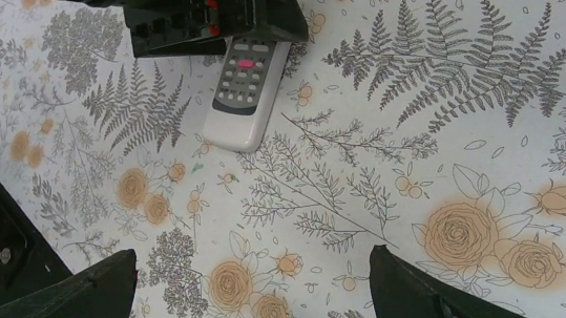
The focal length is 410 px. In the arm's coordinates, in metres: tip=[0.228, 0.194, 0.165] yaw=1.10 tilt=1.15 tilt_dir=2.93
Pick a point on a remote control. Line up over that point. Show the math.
Remote control: pixel (236, 122)
Spot straight below the gripper: (367, 274)
Offset right in the image ~ -0.094 m
Offset up in the image ~ 0.124 m
Image right, in the arm's axes = (cos(yaw), sin(yaw)) = (cos(1.10), sin(1.10)) = (0.454, 0.891)
Image up, in the arm's axes = (-sin(yaw), cos(yaw)) = (-0.891, 0.454)
Move = offset right * image right + offset up * image up = -0.094 * (0.454, 0.891) + 0.124 * (-0.891, 0.454) = (-0.153, -0.027) m
Target = tip + move = (0.228, 0.194) + (-0.153, -0.027) = (0.075, 0.167) m
Distance to move = sqrt((-0.153)**2 + (-0.027)**2) = 0.155 m
Lined up already (within 0.02 m)? 0.155 >= 0.02, so no
